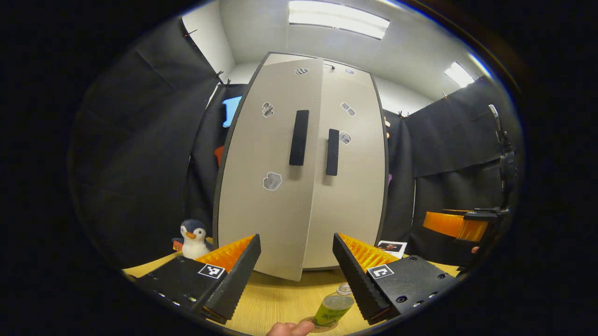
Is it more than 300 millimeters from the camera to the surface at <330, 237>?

Yes.

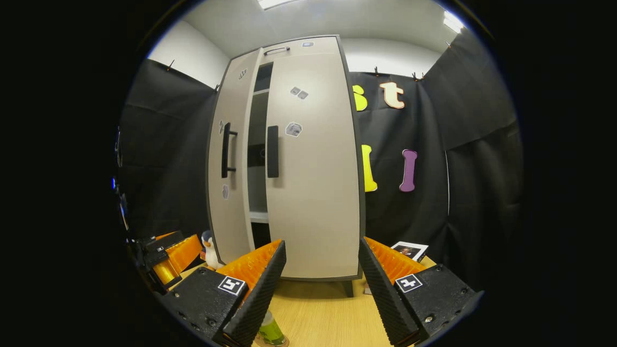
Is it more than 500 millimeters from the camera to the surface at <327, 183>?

No.

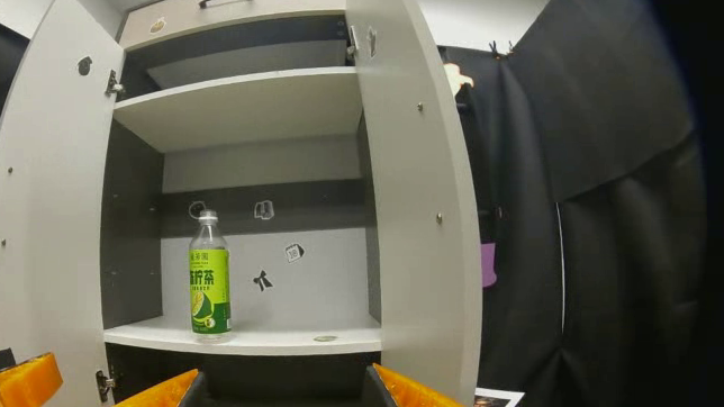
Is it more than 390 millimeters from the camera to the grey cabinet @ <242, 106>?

Yes.

